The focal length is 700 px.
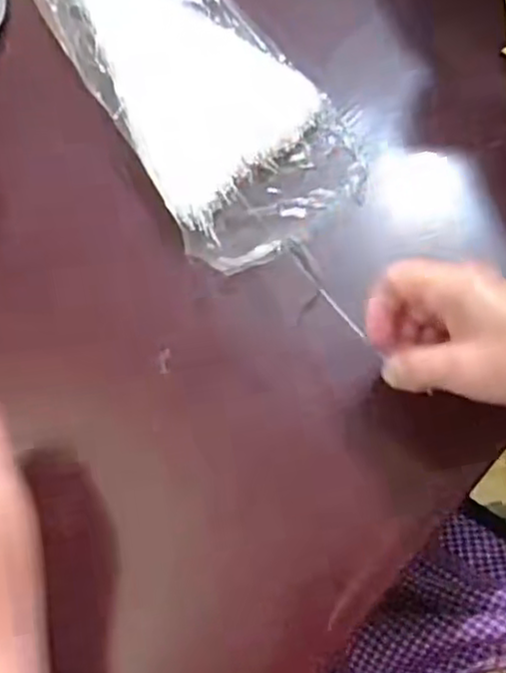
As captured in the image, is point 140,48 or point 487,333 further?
point 140,48

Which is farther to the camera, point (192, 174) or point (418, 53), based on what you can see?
point (418, 53)

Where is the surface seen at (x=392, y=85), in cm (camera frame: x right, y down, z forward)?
(10.0, -17.6, 49.7)

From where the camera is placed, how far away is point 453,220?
1.522ft

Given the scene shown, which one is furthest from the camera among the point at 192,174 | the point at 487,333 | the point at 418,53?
the point at 418,53

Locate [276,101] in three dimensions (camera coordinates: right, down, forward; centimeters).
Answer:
(1.8, -15.9, 48.6)

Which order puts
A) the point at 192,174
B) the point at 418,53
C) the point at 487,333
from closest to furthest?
the point at 487,333, the point at 192,174, the point at 418,53

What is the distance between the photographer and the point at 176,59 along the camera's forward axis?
1.655 feet

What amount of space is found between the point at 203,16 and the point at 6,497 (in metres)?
0.364

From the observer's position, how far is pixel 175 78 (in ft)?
1.630

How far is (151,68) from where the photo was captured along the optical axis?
19.75 inches

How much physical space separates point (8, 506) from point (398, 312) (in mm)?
215

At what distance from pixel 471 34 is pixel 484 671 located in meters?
0.474

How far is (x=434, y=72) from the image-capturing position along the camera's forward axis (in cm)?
50.6

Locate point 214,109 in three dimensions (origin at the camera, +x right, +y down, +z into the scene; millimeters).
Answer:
(-25, -152, 485)

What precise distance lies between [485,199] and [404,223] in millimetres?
57

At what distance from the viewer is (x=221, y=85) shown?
49.4 cm

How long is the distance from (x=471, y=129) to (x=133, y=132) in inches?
9.01

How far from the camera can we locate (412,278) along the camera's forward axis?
0.340m

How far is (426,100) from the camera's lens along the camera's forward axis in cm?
49.3

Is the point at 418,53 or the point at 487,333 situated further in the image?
the point at 418,53

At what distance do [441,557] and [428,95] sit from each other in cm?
37.3

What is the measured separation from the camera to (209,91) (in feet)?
1.615
